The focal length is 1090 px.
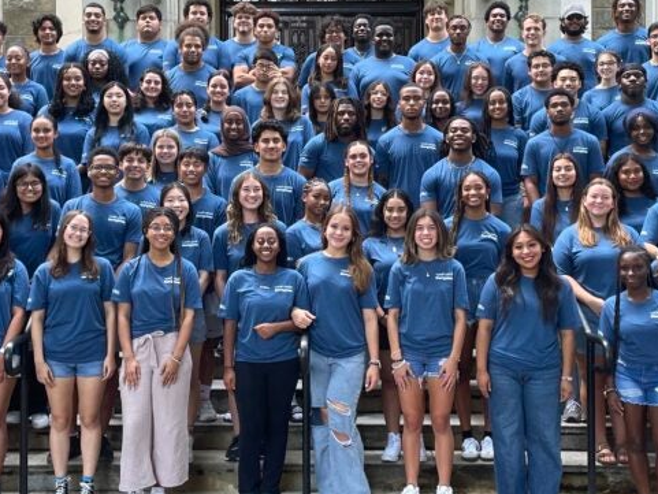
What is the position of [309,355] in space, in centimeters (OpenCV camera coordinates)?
(-10, 56, 570)

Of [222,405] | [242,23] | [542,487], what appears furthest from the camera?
[242,23]

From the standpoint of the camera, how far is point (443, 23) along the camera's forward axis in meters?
8.66

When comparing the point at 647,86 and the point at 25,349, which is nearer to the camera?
the point at 25,349

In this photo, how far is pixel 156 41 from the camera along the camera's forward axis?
9.07 m

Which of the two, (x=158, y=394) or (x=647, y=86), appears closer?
(x=158, y=394)

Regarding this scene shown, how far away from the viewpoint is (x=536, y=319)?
554 centimetres

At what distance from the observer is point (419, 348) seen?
570cm

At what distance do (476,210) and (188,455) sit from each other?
207 cm

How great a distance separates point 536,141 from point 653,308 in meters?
1.69

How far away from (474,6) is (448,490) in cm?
662

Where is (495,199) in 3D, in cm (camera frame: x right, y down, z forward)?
(100, -29, 656)

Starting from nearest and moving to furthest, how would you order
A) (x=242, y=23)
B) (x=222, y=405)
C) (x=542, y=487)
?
(x=542, y=487)
(x=222, y=405)
(x=242, y=23)

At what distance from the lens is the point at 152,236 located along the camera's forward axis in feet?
18.5

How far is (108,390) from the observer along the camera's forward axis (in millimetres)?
5927

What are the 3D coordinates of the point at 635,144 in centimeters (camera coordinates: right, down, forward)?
(190, -64, 677)

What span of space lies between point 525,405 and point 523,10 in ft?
19.3

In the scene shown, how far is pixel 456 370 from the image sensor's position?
565cm

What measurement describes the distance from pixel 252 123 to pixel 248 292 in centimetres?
250

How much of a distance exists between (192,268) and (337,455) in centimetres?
123

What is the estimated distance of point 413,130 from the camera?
7.03 m

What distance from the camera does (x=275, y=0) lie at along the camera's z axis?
478 inches

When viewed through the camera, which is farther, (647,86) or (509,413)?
(647,86)
